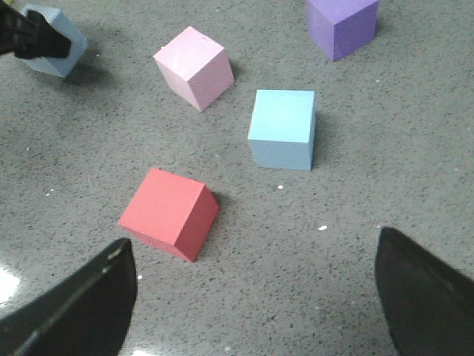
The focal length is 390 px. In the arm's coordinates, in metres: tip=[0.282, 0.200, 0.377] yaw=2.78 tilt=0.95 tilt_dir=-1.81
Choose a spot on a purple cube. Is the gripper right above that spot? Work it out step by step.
Purple cube: at (342, 9)
Spot straight below the gripper: below the image
Gap right in the image: about 0.067 m
Gap up in the image: about 0.344 m
Image right, in the arm's axes = (cos(yaw), sin(yaw)) = (cos(2.78), sin(2.78)) = (-0.935, 0.354)
Image up, in the arm's axes = (-sin(yaw), cos(yaw)) = (-0.354, -0.935)
Move = gap right * image right + gap up * image up = 0.067 * (-0.935, 0.354) + 0.344 * (-0.354, -0.935) = (-0.184, -0.298) m
New position = tip + move = (0.282, 0.200) + (-0.184, -0.298) = (0.098, -0.098) m
Distance to move = sqrt((-0.184)^2 + (-0.298)^2) = 0.350 m
Lined up (within 0.02 m)? 0.350 >= 0.02, so no
